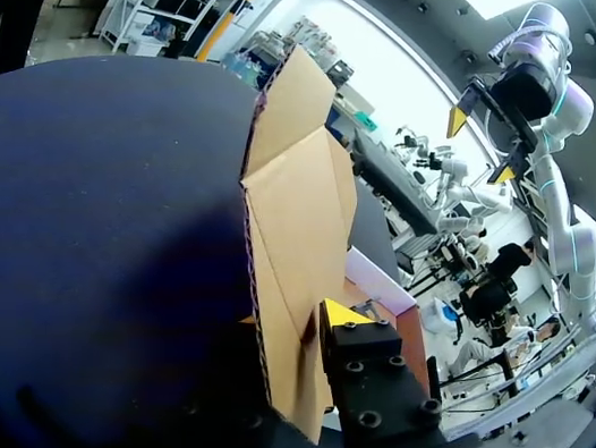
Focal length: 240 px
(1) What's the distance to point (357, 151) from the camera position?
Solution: 144.1 cm
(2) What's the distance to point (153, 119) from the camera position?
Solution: 24.1 cm
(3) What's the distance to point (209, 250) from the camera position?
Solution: 19.0 cm
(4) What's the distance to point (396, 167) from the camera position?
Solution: 188.4 cm
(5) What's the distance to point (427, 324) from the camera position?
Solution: 212.3 cm
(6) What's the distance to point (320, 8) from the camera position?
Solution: 333.7 cm
